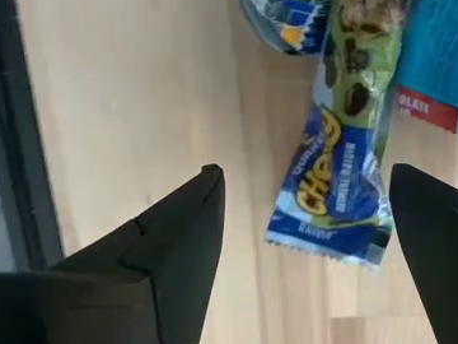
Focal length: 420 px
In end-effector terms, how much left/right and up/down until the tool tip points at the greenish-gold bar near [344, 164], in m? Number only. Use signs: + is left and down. (-0.007, -0.005)
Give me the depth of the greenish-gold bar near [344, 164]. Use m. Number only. 0.110
